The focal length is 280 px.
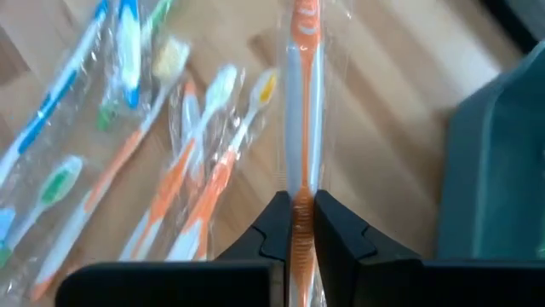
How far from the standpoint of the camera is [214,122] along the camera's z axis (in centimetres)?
18.8

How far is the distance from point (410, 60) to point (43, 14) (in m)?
0.274

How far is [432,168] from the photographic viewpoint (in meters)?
0.205

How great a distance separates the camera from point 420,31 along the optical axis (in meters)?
0.222

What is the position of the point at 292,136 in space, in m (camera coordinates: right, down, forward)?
(0.005, -0.006, 0.100)

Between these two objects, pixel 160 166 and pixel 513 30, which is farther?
pixel 513 30

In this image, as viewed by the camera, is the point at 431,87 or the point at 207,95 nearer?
the point at 207,95

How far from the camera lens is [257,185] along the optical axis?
19.1 cm

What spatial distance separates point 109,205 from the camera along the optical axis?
0.574 ft

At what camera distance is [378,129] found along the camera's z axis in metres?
0.206

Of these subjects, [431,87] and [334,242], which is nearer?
[334,242]

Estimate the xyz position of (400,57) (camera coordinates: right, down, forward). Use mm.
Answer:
(97, -75, 217)

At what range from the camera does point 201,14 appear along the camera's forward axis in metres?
0.206

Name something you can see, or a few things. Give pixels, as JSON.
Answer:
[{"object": "orange-and-clear wrapped toothbrush", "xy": [302, 128]}]

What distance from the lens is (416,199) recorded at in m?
0.200

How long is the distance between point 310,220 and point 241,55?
0.150 meters

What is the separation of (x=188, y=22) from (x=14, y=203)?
16.2 centimetres

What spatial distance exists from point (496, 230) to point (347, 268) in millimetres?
198
